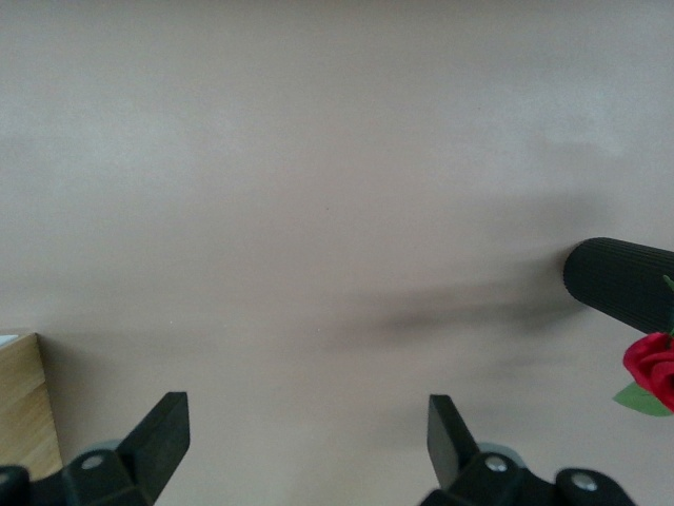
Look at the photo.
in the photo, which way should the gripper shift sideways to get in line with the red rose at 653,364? Right
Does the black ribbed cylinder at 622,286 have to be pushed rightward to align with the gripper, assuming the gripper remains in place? Nope
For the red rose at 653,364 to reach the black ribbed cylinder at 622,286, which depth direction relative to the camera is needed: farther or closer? Farther
